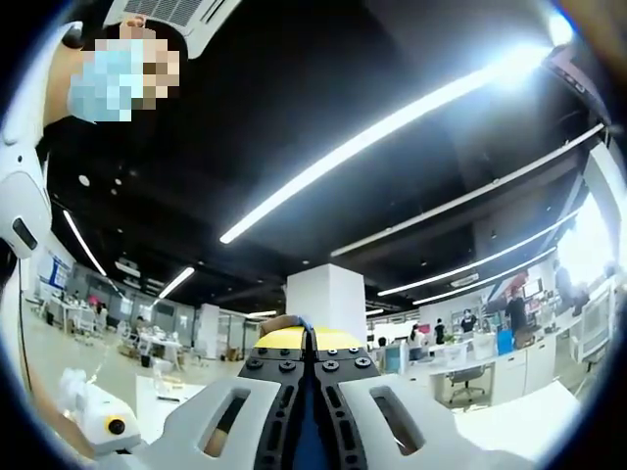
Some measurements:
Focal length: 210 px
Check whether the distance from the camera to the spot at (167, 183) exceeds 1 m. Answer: yes
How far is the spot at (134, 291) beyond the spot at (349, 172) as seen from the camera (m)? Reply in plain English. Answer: Compared with the spot at (349, 172), the spot at (134, 291) is farther from the lens by 2.77 m.
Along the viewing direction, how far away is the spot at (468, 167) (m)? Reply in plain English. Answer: The distance from the camera to the spot at (468, 167) is 1.93 m.
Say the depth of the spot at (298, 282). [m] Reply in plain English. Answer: The camera sees the spot at (298, 282) at a depth of 3.73 m.
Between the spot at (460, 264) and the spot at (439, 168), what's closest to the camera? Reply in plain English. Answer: For the spot at (460, 264) versus the spot at (439, 168), closer to the camera is the spot at (439, 168).
